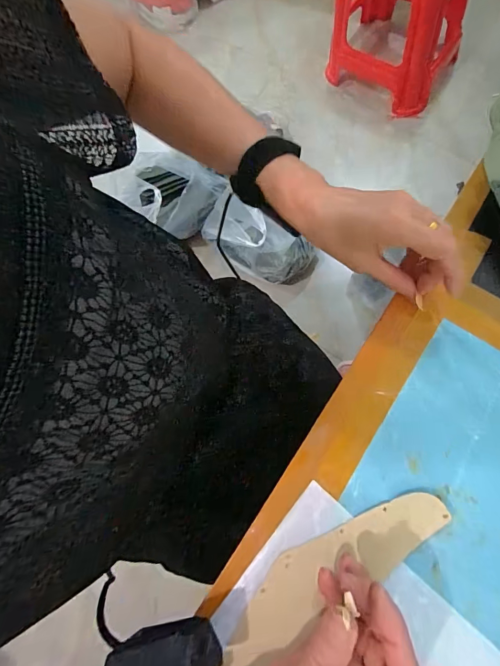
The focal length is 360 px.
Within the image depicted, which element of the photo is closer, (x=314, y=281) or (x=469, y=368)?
(x=469, y=368)

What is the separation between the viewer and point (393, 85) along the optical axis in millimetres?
1109

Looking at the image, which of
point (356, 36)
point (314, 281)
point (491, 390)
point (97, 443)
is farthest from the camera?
point (356, 36)

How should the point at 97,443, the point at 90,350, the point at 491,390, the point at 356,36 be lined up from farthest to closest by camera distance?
the point at 356,36, the point at 491,390, the point at 97,443, the point at 90,350

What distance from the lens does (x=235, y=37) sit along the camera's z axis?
4.908 ft

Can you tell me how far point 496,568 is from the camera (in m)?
0.259

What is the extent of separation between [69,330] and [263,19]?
6.005 feet

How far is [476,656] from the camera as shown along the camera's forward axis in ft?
0.832

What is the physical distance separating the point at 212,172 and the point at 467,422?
1038 mm

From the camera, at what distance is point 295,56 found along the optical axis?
1398mm

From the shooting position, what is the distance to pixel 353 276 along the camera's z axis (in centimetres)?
102.6

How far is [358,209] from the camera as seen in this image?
254 mm

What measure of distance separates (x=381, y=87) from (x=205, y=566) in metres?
1.429

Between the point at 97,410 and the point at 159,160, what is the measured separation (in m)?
1.026

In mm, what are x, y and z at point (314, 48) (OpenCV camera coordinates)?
(270, -1194, 1333)

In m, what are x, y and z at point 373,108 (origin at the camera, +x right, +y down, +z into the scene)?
(0.458, -0.839, 1.180)

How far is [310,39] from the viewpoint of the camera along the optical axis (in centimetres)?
133.4

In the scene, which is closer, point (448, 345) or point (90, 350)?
point (90, 350)

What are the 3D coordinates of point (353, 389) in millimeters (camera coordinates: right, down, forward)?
(89, 44, 300)

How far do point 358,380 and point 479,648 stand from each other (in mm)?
190

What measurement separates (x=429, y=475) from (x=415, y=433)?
0.031 meters

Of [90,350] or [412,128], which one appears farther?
[412,128]

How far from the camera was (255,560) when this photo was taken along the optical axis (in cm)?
29.4
